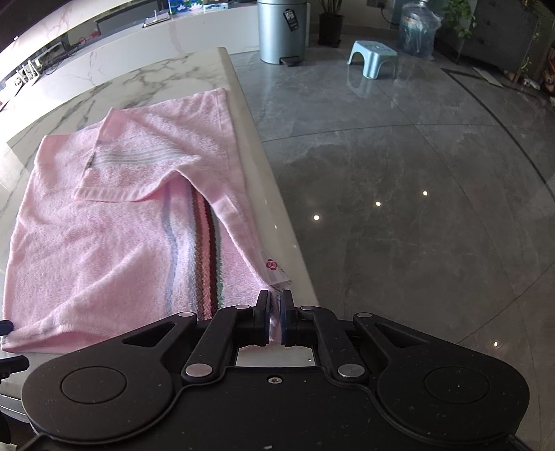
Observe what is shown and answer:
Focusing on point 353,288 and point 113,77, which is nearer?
point 353,288

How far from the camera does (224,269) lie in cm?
20.2

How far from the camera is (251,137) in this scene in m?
0.285

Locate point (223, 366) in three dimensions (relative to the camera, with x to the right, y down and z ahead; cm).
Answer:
(-1.3, 3.4, 5.9)

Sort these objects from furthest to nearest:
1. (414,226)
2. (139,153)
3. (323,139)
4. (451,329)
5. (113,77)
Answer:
(113,77)
(323,139)
(414,226)
(451,329)
(139,153)

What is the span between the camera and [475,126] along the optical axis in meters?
0.971

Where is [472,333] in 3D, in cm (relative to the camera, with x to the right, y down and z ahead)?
(55.6, 28.7, 53.6)

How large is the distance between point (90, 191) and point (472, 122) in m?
1.545

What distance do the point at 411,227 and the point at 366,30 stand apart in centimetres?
169.4

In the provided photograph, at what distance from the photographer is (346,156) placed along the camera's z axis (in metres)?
0.818

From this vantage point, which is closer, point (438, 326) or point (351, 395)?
point (351, 395)

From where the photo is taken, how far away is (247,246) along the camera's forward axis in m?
0.194

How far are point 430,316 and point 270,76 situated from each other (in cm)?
118.0

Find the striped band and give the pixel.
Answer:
(205, 243)

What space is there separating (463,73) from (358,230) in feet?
6.161

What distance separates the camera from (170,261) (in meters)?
0.206

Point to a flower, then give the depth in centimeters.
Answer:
(272, 265), 20.4 centimeters

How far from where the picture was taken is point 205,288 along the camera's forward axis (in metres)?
0.194

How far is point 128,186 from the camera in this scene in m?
0.251
